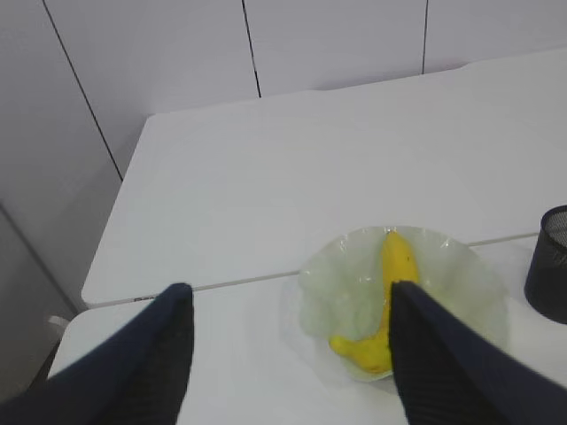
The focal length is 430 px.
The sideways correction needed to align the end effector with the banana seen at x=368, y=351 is 3.1 inches to the right.
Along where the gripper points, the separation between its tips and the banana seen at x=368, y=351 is 9.4 inches.
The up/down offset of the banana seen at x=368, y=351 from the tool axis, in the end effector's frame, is 8.5 inches down.
